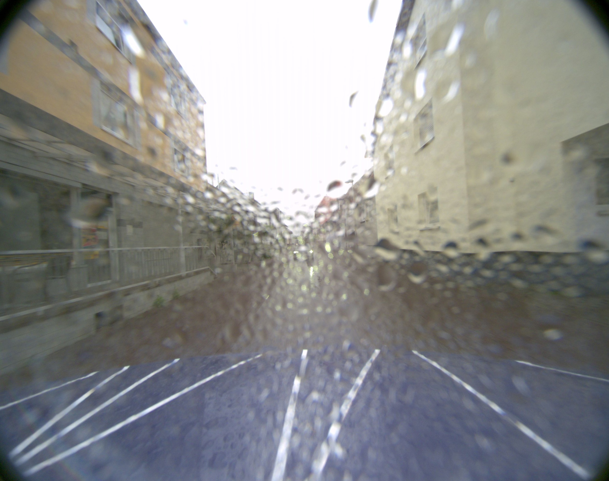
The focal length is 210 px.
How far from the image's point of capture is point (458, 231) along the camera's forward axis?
572 cm

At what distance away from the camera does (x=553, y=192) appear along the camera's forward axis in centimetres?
445

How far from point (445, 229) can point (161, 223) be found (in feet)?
31.8

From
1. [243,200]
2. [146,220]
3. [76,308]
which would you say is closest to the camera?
[76,308]

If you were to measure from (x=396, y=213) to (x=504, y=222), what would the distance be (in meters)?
5.49

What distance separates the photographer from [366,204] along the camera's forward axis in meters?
15.8

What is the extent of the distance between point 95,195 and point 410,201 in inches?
391

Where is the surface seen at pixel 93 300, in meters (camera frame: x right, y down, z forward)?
(-4.46, 1.22, 4.50)

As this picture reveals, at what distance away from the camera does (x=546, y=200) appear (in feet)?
15.0

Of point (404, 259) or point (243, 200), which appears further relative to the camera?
point (243, 200)

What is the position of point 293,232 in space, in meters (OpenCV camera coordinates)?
(-4.64, -3.75, 78.53)

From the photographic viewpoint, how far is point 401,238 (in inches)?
367

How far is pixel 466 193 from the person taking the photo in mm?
5345

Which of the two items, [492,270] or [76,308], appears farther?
[492,270]

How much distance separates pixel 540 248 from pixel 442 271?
2.29m

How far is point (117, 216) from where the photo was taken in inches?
238

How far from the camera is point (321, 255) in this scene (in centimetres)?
2444

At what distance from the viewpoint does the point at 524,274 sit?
210 inches

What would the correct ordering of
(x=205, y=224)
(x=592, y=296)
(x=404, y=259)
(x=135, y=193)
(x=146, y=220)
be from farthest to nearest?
(x=205, y=224) > (x=404, y=259) > (x=146, y=220) > (x=135, y=193) > (x=592, y=296)

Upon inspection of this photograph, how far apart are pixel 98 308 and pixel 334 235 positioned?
27018 millimetres

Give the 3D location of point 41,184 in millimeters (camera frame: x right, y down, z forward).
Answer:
(-5318, -1165, 4312)

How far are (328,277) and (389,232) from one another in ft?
13.1

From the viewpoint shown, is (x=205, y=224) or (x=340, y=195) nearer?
(x=205, y=224)
